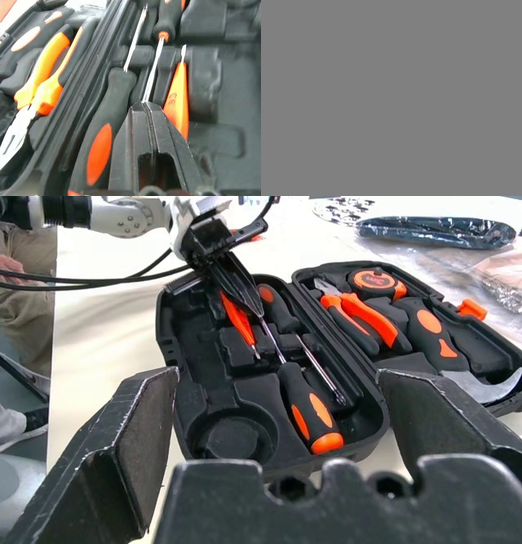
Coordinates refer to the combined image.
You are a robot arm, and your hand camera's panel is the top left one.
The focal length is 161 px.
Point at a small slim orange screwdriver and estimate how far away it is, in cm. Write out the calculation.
Location: (178, 95)
Endpoints: (166, 99), (187, 98)
Size in the image = √((187 - 166)² + (99 - 98)²) = 21 px
Physical size ≈ 1.3 cm
Distance = focal length · physical size / size in the image = 161 · 1.3 / 21 = 10.0 cm
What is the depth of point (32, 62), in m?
0.156
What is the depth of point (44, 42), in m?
0.176
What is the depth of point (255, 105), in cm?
10.4
